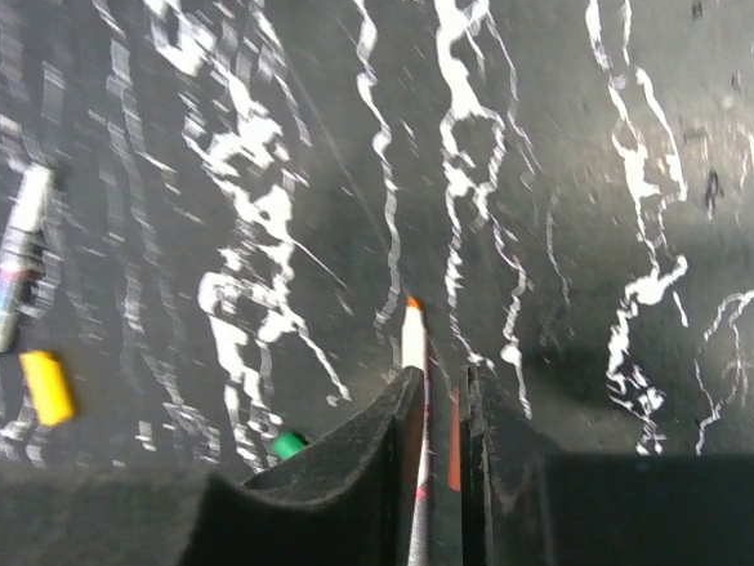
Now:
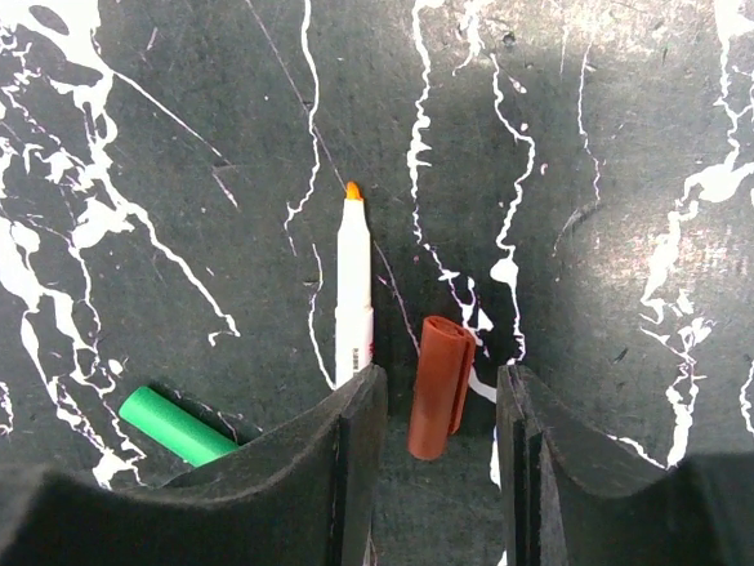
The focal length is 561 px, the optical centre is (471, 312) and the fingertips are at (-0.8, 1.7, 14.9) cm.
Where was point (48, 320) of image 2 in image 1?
[242, 387]
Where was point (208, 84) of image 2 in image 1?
[338, 244]
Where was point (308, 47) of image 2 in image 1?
[392, 221]
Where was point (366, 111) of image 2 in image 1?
[423, 255]
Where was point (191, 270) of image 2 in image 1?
[322, 355]
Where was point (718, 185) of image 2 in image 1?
[649, 292]
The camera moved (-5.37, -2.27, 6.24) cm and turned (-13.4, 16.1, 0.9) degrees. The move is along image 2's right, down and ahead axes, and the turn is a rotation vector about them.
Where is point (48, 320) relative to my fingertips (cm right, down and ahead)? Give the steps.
Same point in image 1: (242, 387)
Lens distortion: small
Corrected for the turn = (242, 387) rotated by (13.4, -16.1, -0.9) degrees = (30, 261)
Disparity in y = 261 - 320 = -59 px
Pixels from centre = 261 - 312 = -51 px
Depth = (focal length · move down - pixels from centre · move ahead) / disparity = (561 · (-2.27) - (-51) · 6.24) / (-59) = (-1273.47 - (-318.24)) / (-59) = -955.23 / (-59) = 16.2 cm
Right of the camera ≈ -12.4 cm
Down from the camera ≈ 0.2 cm
Offset = (right, down, depth) - fingertips = (-12.4, 0.2, 16.2) - (-0.8, 1.7, 14.9) = (-11.6, -1.5, 1.3) cm
Would the fingertips close on that exact spot? no
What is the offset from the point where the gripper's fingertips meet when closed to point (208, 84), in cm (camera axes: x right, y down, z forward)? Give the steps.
Same point in image 1: (338, 244)
Lens distortion: small
Corrected for the turn = (338, 244) rotated by (13.4, -16.1, -0.9) degrees = (136, 90)
Disparity in x = 136 - 208 = -72 px
Pixels from centre = 136 - 471 = -335 px
Depth = (focal length · move right - pixels from centre · move ahead) / disparity = (561 · (-5.37) - (-335) · 6.24) / (-72) = (-3012.57 - (-2090.4)) / (-72) = -922.17 / (-72) = 12.8 cm
Right of the camera = (x - centre x) · depth / focal length = (208 - 471) · 12.8 / 561 = -6.0 cm
Down from the camera = (y - centre y) · depth / focal length = (84 - 312) · 12.8 / 561 = -5.2 cm
Offset = (right, down, depth) - fingertips = (-6.0, -5.2, 12.8) - (-0.8, 1.7, 14.9) = (-5.2, -6.9, -2.1) cm
Would the fingertips close on that exact spot? no
